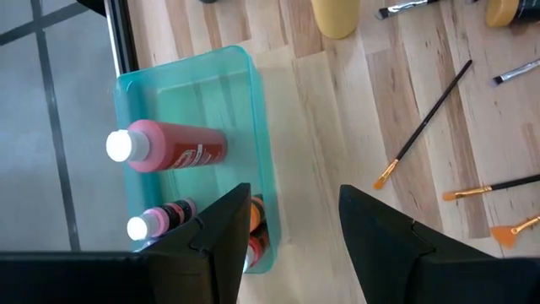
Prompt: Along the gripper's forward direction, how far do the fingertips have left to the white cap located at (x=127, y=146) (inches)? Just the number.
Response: 4.6

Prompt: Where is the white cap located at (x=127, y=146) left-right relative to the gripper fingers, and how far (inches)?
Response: 5.1 left

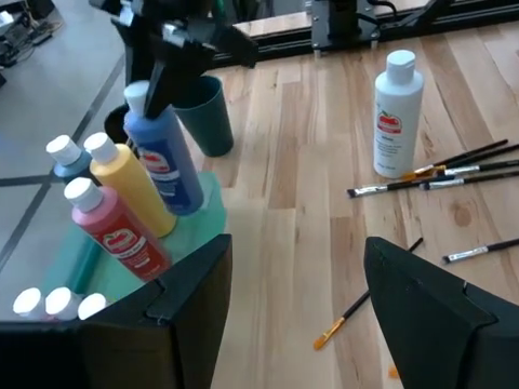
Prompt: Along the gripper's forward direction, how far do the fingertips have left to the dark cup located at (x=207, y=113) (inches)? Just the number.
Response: 15.8

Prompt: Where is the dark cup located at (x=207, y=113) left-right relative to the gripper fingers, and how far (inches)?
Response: 3.9 left

